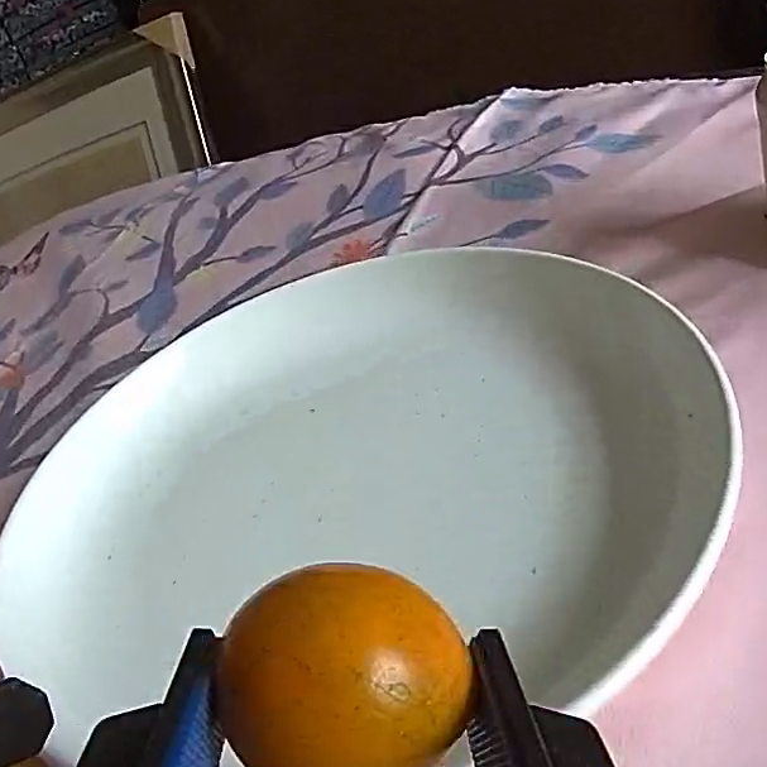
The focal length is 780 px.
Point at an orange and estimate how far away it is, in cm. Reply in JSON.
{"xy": [345, 681], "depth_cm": 9.9}
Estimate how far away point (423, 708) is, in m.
0.100
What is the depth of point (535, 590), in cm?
21.8
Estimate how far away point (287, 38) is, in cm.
105.1
